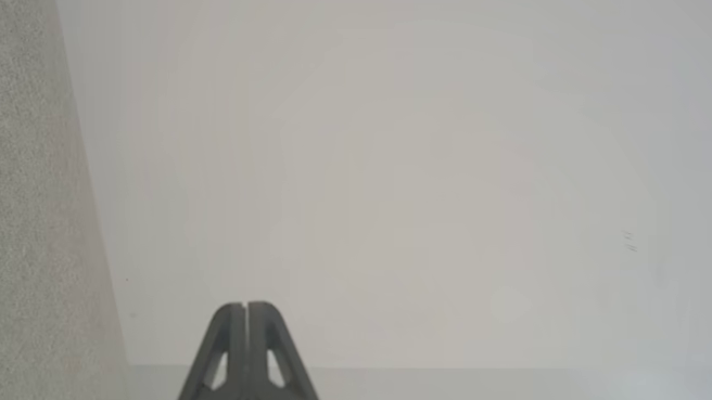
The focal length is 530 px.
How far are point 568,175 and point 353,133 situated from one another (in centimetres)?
22.9

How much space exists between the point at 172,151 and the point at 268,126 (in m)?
0.115

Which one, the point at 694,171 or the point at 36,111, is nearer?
the point at 36,111

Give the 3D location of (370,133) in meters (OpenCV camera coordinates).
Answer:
(0.014, -0.069, 0.580)

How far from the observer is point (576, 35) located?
0.537 meters

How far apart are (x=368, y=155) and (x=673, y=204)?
322 mm

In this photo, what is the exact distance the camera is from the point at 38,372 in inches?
11.08

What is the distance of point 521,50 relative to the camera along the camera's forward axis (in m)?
0.546

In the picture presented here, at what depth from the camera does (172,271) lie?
0.663 m

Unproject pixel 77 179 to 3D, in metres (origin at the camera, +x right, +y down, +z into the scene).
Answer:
(-0.203, -0.016, 0.367)

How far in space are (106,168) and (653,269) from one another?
639 millimetres

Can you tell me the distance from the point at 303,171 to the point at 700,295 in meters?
0.482

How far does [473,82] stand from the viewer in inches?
22.12

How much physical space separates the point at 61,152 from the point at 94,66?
0.245m

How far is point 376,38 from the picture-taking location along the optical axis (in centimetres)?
53.7

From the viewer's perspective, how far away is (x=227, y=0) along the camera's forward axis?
0.512 metres

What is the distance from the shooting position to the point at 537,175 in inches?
24.02

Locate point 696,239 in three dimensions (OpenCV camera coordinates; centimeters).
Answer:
(36.5, 4.4, 64.8)

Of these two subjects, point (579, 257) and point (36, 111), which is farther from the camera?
point (579, 257)

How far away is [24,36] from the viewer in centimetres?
27.4
